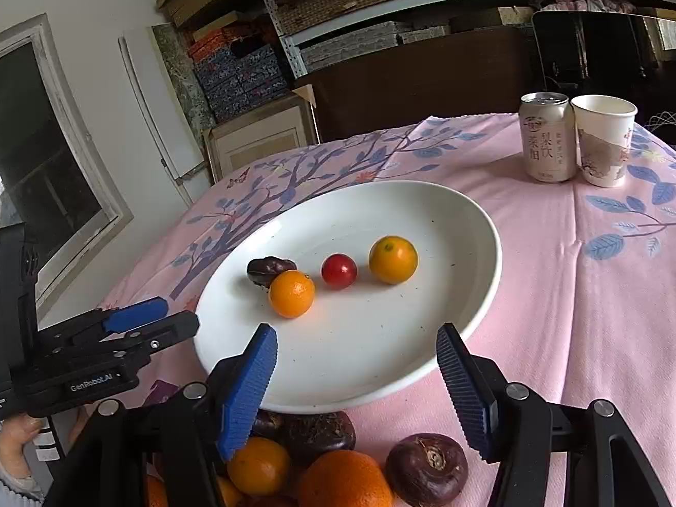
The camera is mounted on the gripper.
### Drag the paper cup horizontally toward the nearest side edge of the frame. Which of its sides is at the back, left or right?
left

### To get the paper cup more centred, should the arm rotate the camera a bit left?
no

